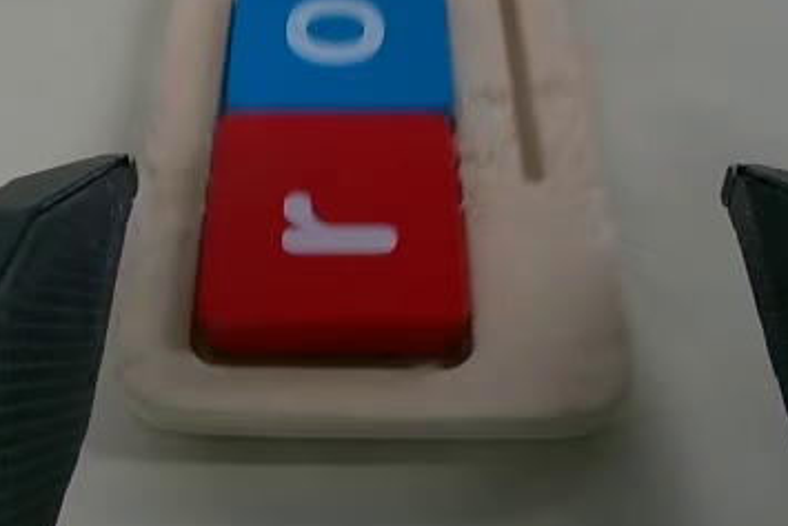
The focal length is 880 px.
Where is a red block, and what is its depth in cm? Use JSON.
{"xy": [331, 249], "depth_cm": 10.5}
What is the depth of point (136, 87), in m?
0.144
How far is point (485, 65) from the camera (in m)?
0.136
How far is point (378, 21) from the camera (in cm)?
13.1
